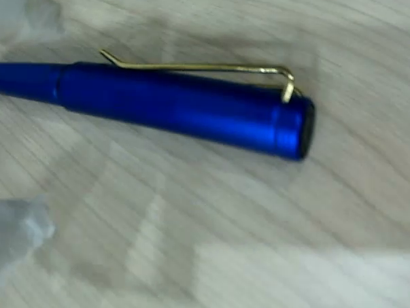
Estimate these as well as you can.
Measured from the camera, the point at (x=363, y=4) is 5.6cm away.
The point at (x=335, y=57) lies at roughly 5.8cm from the camera.
The range from the camera to the point at (x=267, y=18) is 6.4cm.
A string stretched from the point at (x=227, y=22) to the point at (x=335, y=57) would measure 2.0cm.
The direct distance between the point at (x=267, y=18) and the point at (x=210, y=10) works out to 1.1cm.
